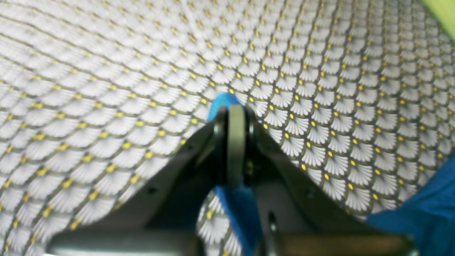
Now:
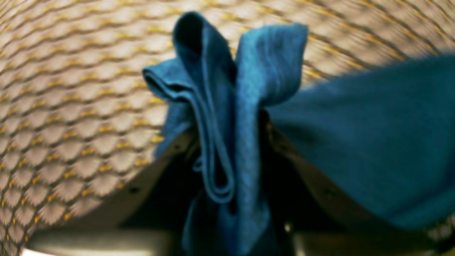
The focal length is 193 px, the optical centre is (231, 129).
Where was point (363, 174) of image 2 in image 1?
out of view
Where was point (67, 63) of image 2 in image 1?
out of view
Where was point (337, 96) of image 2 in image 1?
out of view
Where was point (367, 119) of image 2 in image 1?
out of view
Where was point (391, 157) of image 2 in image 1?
out of view
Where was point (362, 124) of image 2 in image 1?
out of view
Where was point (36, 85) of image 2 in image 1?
out of view
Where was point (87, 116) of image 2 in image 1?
out of view
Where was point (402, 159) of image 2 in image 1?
out of view
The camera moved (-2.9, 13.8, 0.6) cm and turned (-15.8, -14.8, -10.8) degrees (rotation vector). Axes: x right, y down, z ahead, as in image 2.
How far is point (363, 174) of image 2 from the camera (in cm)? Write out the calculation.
Match in image 1: out of view, so can't triangulate
Depth by eye ≈ 15.1 cm
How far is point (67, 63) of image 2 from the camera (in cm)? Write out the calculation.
Match in image 1: out of view, so can't triangulate
Depth by eye ≈ 21.7 cm
